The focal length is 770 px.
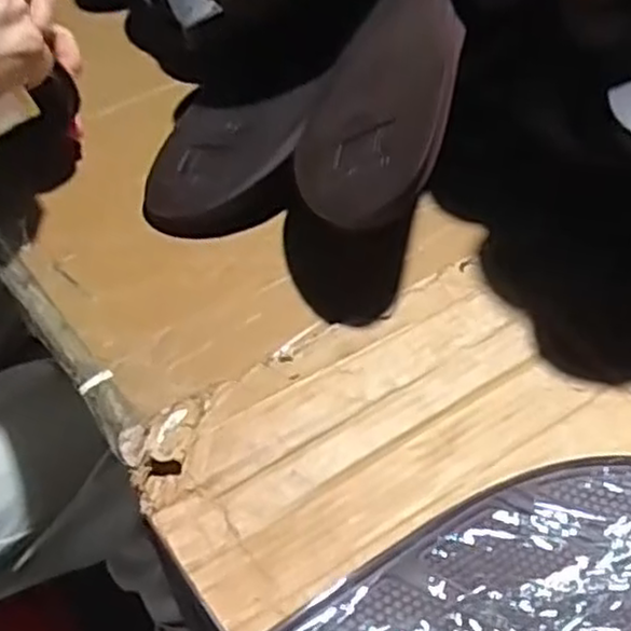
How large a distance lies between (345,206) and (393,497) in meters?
0.155

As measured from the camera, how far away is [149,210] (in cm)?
52.7

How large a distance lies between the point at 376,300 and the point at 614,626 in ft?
0.740

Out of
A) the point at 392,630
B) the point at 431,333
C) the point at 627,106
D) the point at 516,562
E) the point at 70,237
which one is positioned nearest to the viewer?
the point at 392,630

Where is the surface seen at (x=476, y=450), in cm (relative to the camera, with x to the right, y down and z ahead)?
(8.5, 7.1, 39.9)

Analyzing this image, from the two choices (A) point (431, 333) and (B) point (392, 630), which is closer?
(B) point (392, 630)

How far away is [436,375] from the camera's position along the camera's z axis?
42.7cm

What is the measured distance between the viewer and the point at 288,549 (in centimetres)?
36.2

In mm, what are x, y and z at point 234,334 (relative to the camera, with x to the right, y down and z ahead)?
(-46, 13, 452)

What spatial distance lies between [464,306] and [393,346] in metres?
0.053

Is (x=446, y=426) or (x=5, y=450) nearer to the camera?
(x=446, y=426)

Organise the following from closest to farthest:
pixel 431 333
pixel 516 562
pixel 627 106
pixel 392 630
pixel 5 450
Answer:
pixel 392 630, pixel 516 562, pixel 627 106, pixel 431 333, pixel 5 450

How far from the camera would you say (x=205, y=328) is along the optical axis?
0.457 m

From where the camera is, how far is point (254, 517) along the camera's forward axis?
1.225 ft

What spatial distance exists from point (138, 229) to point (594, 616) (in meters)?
0.364

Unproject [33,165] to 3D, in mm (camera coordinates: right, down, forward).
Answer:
(-191, -99, 561)

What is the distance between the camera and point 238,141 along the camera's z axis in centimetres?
52.8

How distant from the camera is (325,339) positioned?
1.435ft

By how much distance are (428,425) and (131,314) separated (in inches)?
7.33

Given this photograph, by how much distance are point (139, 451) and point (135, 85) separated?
13.80 inches

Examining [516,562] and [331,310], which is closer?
[516,562]

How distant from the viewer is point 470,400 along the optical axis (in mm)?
419

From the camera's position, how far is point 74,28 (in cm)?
70.9
